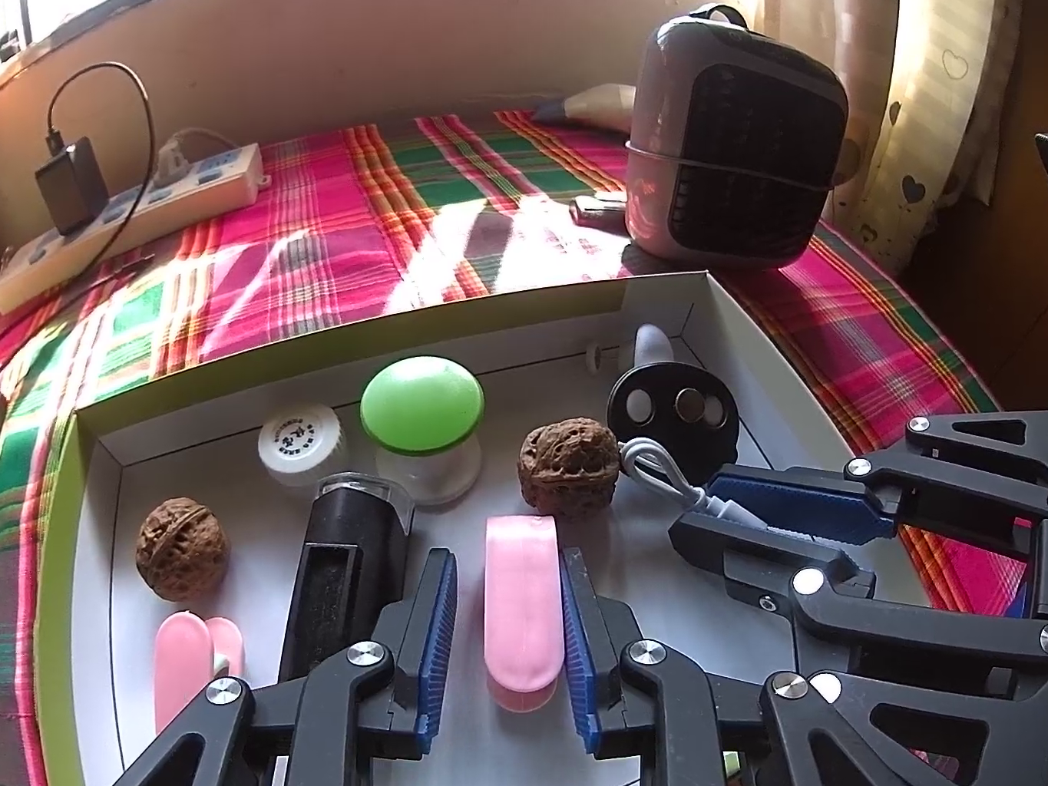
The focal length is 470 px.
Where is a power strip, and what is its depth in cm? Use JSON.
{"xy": [219, 185], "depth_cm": 23.6}
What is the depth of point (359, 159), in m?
0.300
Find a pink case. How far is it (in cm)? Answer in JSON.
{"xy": [523, 600], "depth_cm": 10.2}
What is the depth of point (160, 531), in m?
0.104
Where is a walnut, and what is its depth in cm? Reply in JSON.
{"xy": [570, 462], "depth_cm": 12.1}
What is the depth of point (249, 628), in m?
0.114
